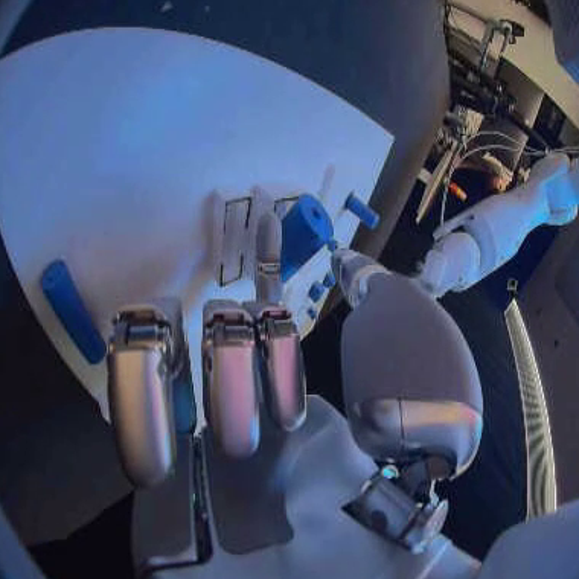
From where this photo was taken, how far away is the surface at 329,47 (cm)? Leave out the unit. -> 10.6
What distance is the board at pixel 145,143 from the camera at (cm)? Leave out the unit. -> 7.2
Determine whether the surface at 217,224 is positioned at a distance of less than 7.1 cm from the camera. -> No.
